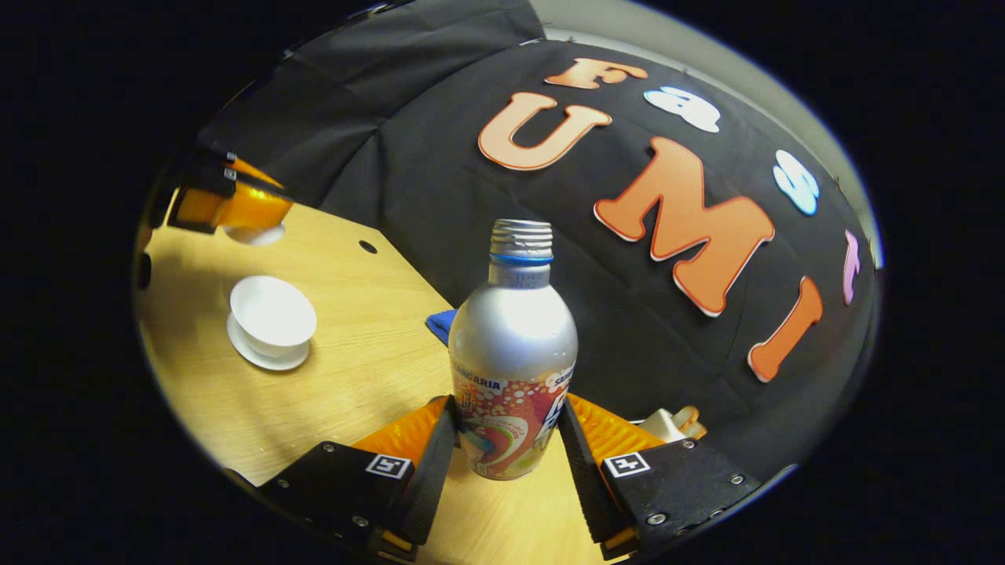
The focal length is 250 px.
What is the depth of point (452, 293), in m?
0.594
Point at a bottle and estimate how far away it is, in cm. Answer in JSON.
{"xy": [514, 342], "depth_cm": 8.9}
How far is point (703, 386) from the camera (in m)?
0.369
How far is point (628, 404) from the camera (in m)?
0.446
